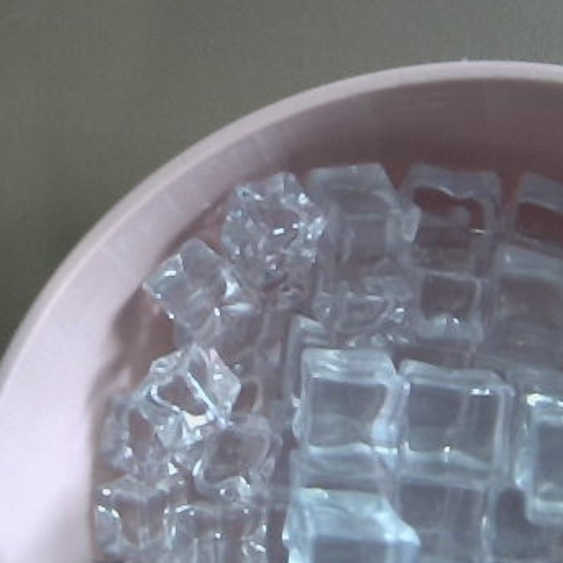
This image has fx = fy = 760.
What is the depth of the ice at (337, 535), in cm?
18.1
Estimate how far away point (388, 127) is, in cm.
16.9
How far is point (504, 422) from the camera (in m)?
0.18
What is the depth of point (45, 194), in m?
0.25
